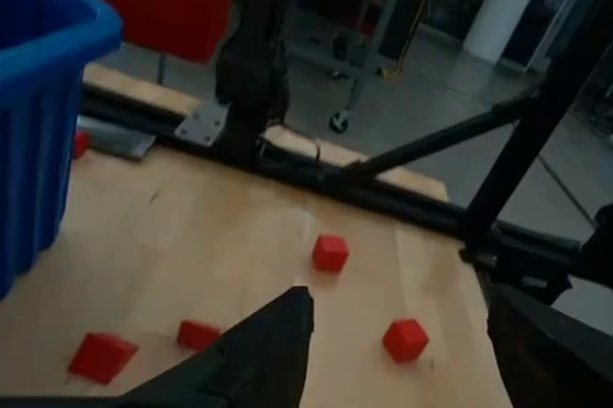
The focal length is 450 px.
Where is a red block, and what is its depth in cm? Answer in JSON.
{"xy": [104, 353], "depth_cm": 31.8}
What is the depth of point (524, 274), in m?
0.701
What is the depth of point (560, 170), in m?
3.757
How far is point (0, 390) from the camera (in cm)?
28.7
